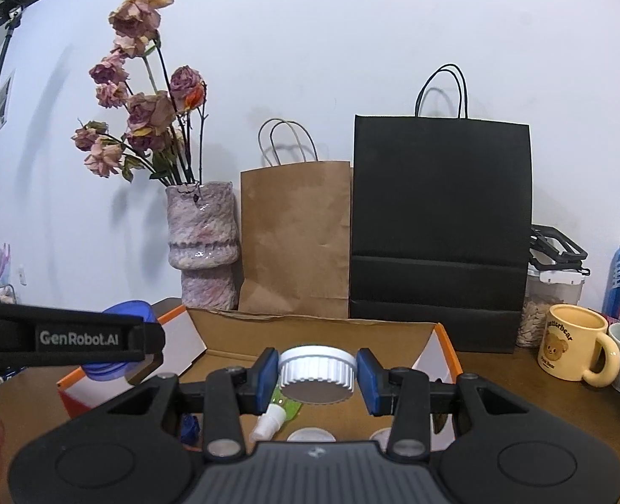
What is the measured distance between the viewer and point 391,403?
91 mm

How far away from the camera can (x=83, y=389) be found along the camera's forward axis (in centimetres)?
21.3

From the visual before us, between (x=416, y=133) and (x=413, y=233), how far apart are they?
140 millimetres

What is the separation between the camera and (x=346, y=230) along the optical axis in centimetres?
48.9

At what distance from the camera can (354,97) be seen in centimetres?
50.8

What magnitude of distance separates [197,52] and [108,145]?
30.9 cm

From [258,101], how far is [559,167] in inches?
22.55

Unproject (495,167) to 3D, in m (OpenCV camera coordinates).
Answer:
(0.246, -0.119, 0.358)

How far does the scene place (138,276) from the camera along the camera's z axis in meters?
0.74

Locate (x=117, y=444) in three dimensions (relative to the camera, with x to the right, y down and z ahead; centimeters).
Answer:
(-4.0, 3.8, 4.7)

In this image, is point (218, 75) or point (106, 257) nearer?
point (218, 75)

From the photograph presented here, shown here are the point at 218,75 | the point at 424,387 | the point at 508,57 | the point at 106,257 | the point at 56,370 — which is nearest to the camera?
the point at 424,387

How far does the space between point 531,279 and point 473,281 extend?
9.1 centimetres

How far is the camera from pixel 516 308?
37.0 cm

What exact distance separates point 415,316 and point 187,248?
0.39 meters

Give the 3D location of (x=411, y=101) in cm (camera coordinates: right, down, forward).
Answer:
(17.1, -26.1, 47.8)

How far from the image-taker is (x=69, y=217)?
826mm

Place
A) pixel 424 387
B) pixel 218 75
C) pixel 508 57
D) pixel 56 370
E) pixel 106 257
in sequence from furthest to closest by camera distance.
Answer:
pixel 106 257 → pixel 218 75 → pixel 508 57 → pixel 56 370 → pixel 424 387

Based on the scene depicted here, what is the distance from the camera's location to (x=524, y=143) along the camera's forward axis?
33.5 centimetres

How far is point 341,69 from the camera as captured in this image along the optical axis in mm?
503

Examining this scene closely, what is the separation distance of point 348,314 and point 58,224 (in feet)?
3.45

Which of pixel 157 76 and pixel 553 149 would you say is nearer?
pixel 553 149

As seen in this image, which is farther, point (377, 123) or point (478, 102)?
point (478, 102)
